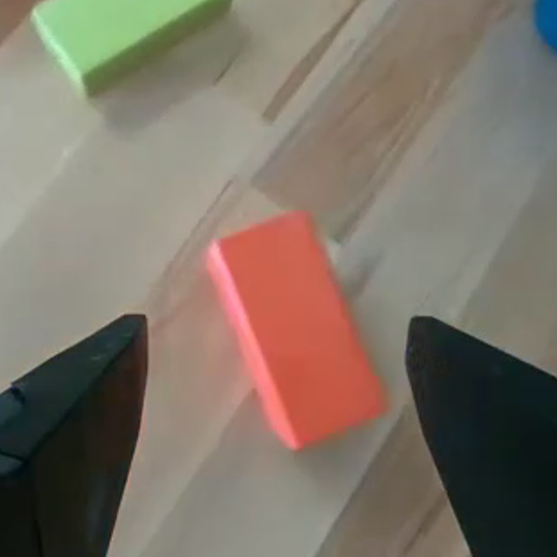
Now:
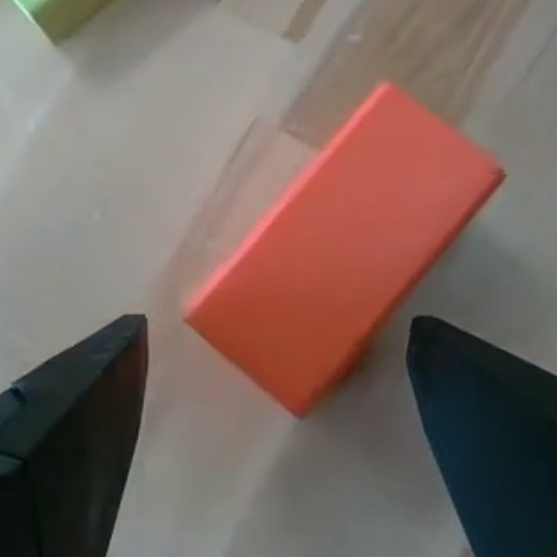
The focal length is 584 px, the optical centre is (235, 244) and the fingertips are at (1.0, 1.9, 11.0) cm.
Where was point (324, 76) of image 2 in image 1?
[286, 150]
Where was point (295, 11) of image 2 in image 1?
[271, 99]
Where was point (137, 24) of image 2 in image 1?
[153, 92]
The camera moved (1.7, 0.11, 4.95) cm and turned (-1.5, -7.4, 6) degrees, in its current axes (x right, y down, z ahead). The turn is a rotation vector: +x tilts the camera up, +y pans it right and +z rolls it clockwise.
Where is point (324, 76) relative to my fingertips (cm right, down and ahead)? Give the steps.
In image 1: (286, 150)
Lens distortion: small
Corrected for the turn = (286, 150) rotated by (1.5, 7.4, -6) degrees = (352, 123)
Shift in y = 123 − 76 = 47 px
Pixels from centre = 123 − 244 = -121 px
Depth = (focal length × move down − pixels from centre × move ahead) ÷ shift = (584 × 0.11 − (-121) × 4.95) ÷ 47 = (64.24 − (-598.95)) ÷ 47 = 663.19 ÷ 47 = 14.1 cm
Right of the camera = (x − centre x) × depth ÷ focal length = (324 − 235) × 14.1 ÷ 584 = 2.1 cm
Down from the camera = (y − centre y) × depth ÷ focal length = (76 − 244) × 14.1 ÷ 584 = -4.1 cm
Offset = (right, down, depth) − fingertips = (2.1, -4.1, 14.1) − (1.0, 1.9, 11.0) = (1.1, -6.0, 3.1) cm
Is that point where the fingertips would close? no
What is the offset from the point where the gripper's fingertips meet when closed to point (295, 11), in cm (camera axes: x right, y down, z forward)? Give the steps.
In image 1: (271, 99)
Lens distortion: small
Corrected for the turn = (271, 99) rotated by (1.5, 7.4, -6) degrees = (331, 73)
Shift in y = 73 − 11 = 62 px
Pixels from centre = 73 − 244 = -171 px
Depth = (focal length × move down − pixels from centre × move ahead) ÷ shift = (584 × 0.11 − (-171) × 4.95) ÷ 62 = (64.24 − (-846.45)) ÷ 62 = 910.69 ÷ 62 = 14.7 cm
Right of the camera = (x − centre x) × depth ÷ focal length = (295 − 235) × 14.7 ÷ 584 = 1.5 cm
Down from the camera = (y − centre y) × depth ÷ focal length = (11 − 244) × 14.7 ÷ 584 = -5.9 cm
Offset = (right, down, depth) − fingertips = (1.5, -5.9, 14.7) − (1.0, 1.9, 11.0) = (0.5, -7.8, 3.7) cm
Is that point where the fingertips would close? no
